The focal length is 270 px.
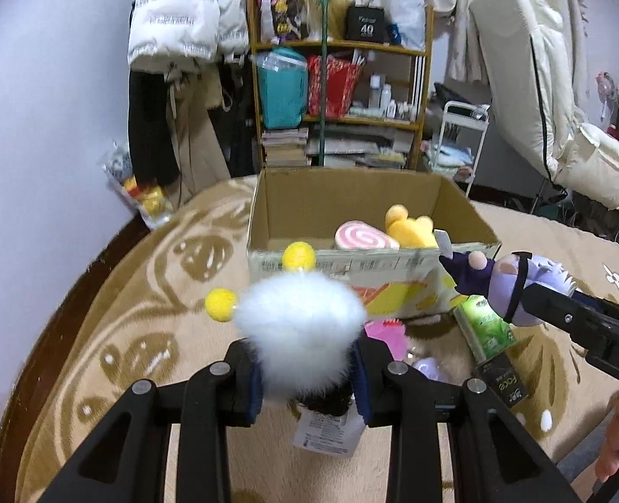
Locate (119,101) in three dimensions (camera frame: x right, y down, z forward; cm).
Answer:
(-81.3, -63.9, 78.0)

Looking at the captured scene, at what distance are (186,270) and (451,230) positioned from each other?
369 mm

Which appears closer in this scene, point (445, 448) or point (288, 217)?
point (445, 448)

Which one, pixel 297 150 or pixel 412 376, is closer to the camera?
pixel 412 376

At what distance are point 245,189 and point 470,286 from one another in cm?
47.7

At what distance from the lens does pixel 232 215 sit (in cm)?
44.9

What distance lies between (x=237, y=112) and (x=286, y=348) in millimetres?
1201

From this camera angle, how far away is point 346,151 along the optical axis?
1.078 metres

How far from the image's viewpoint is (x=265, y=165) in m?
1.117

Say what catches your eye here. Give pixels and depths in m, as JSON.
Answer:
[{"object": "pink swirl plush", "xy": [364, 236], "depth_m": 0.301}, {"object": "white fluffy toy", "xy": [303, 326], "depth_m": 0.087}, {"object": "cardboard box", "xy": [463, 210], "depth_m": 0.283}, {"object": "yellow plush", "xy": [411, 227], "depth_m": 0.274}]

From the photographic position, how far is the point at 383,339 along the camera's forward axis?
0.224 meters

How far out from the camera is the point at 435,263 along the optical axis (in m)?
0.220

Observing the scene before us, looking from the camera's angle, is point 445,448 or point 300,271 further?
point 445,448

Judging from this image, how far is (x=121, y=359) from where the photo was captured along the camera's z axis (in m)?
0.240

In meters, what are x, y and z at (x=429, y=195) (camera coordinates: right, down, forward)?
(0.165, -0.077, 0.336)

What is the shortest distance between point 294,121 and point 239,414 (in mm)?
1072

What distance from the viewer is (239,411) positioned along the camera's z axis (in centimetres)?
6.4

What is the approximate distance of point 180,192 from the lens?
3.351 ft
